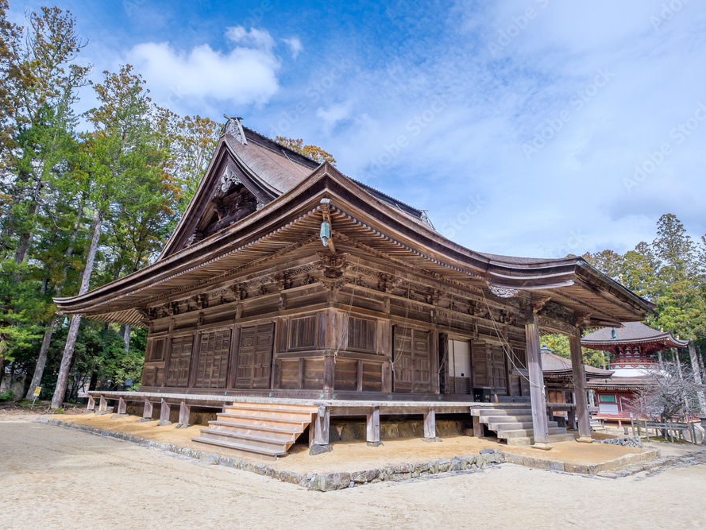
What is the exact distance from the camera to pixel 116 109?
25467 mm

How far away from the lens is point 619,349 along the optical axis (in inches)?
1162

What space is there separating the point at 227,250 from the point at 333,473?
16.7 feet

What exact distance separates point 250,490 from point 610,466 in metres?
6.57

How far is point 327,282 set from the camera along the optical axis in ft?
30.8

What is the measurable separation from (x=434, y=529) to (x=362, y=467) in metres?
2.37

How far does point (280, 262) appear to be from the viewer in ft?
33.5

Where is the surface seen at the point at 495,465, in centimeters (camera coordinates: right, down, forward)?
(268, 375, 803)

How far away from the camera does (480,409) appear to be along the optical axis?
1036cm

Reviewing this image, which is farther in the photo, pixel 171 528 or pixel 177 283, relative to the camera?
pixel 177 283

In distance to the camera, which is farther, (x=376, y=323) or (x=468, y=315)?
(x=468, y=315)

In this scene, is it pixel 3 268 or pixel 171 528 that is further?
pixel 3 268

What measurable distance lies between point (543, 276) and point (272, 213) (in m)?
5.73

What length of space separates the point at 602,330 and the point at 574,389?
2361cm

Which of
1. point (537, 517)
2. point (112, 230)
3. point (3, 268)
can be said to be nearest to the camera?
point (537, 517)

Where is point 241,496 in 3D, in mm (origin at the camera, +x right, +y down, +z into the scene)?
(-1364, 2813, 5194)

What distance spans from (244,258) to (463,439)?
6710 mm

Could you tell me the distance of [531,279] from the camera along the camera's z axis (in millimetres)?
9190

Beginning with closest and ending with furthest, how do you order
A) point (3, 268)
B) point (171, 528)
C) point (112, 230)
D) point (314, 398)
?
point (171, 528) < point (314, 398) < point (3, 268) < point (112, 230)

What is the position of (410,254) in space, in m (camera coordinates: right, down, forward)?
(1.20, -0.22, 8.91)

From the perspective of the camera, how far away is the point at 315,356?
30.9 ft

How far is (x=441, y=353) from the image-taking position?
12.1 m

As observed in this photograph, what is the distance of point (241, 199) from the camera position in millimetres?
13383
